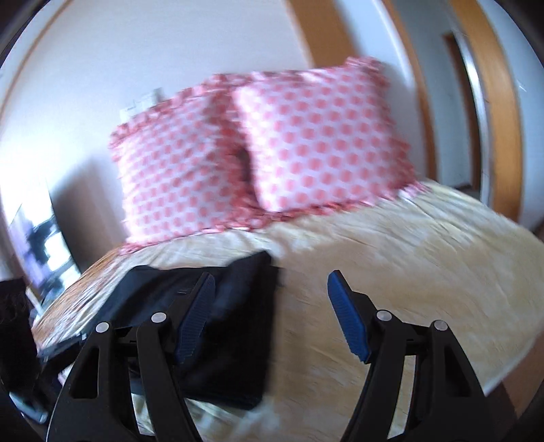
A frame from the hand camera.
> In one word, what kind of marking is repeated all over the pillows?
Dots
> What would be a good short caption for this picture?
Dark cloth heaped on a bed
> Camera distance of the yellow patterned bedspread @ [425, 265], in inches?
9.0 in
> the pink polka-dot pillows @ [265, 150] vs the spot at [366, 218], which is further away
the pink polka-dot pillows @ [265, 150]
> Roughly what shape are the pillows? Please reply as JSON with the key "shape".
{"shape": "rectangular"}
